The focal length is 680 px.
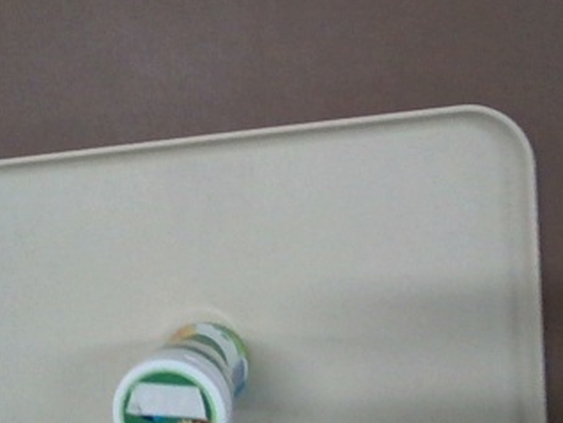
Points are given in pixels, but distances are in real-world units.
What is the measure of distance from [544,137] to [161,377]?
9.15 inches

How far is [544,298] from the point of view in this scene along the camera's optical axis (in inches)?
14.62

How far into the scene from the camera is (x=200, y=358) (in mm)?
322

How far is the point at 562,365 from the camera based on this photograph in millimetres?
373

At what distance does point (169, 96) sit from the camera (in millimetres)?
384

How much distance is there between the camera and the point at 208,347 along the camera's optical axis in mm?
348

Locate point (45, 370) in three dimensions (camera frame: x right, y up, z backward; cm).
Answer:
(-14.3, -9.6, -40.2)

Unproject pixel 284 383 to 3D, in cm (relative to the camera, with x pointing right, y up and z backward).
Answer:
(0.1, -10.0, -38.8)

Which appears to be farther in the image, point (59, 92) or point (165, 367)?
point (59, 92)

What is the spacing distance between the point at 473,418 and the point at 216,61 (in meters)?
0.245

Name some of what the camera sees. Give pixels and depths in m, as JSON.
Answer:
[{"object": "tray", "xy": [404, 292], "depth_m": 0.377}]

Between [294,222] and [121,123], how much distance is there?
11.2cm

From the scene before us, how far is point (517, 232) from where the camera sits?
1.208ft

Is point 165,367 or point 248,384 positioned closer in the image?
point 165,367

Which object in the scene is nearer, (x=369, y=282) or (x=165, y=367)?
(x=165, y=367)

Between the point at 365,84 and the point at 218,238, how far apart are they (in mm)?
116

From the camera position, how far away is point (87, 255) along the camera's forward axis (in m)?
0.394

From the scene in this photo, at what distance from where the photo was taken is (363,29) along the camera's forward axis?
0.371 metres
